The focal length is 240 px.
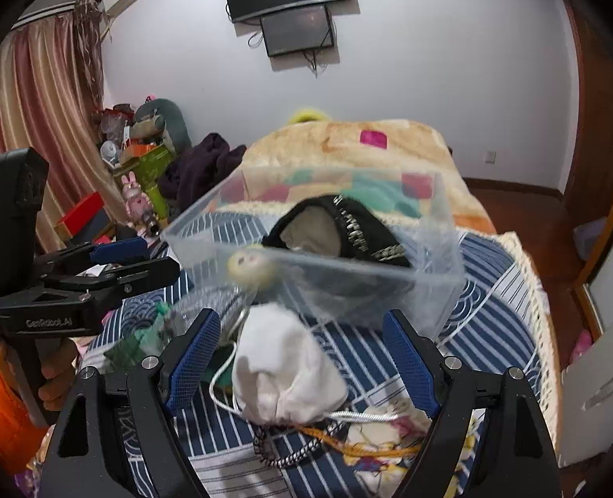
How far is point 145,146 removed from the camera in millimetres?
1302

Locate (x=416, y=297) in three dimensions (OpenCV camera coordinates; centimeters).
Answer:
(6.9, 3.0, 14.1)

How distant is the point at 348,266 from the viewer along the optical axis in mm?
145

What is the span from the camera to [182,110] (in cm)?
143.8

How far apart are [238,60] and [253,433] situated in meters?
1.74

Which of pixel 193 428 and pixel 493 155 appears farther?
pixel 493 155

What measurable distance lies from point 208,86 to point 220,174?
3.641 feet

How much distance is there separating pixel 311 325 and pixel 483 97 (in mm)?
1735

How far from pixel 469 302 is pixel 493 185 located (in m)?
1.81

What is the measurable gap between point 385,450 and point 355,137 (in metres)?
0.75

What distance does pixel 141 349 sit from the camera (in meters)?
0.16

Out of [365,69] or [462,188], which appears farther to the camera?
[365,69]

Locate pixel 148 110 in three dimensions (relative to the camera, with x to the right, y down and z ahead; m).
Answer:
(-1.179, -1.053, 1.335)

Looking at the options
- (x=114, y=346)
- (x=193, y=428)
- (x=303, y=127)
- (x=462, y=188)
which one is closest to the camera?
(x=193, y=428)

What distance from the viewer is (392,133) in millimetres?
686

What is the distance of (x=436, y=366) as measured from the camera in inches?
2.70

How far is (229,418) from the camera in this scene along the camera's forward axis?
144 mm

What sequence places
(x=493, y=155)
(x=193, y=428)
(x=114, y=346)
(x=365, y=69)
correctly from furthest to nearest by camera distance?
1. (x=493, y=155)
2. (x=365, y=69)
3. (x=114, y=346)
4. (x=193, y=428)

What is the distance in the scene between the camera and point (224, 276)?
211 mm

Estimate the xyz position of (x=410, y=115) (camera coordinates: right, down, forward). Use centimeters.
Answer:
(65.3, -83.2, 126.2)

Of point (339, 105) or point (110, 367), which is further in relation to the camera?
point (339, 105)

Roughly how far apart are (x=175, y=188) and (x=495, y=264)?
98.5 centimetres

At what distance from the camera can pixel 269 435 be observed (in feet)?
0.43
